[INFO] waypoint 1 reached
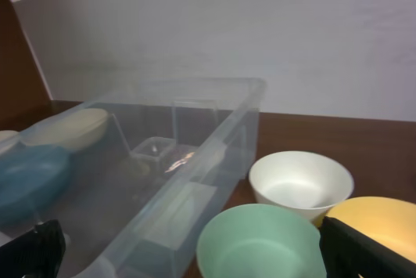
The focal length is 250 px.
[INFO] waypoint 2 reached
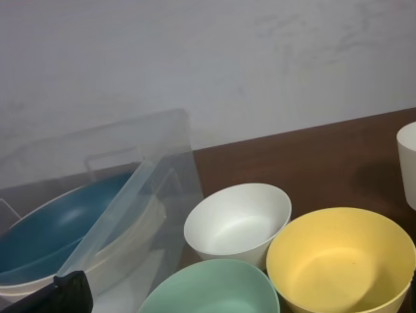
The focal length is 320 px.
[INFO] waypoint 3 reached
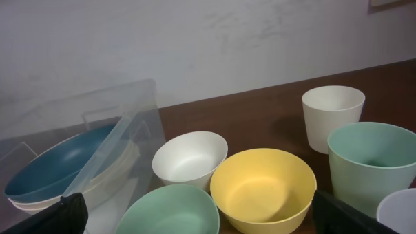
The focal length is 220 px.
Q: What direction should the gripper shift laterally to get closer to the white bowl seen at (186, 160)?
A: Left.
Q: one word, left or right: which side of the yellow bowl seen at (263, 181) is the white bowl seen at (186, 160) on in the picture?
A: Left.
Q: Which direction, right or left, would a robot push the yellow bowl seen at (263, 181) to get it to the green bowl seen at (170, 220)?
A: Left.
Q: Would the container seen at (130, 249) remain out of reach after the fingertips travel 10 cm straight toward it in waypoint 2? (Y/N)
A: Y.
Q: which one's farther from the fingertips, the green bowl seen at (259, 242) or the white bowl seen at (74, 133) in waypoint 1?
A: The white bowl.
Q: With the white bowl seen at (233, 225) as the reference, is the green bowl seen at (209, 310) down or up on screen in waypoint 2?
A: Down.
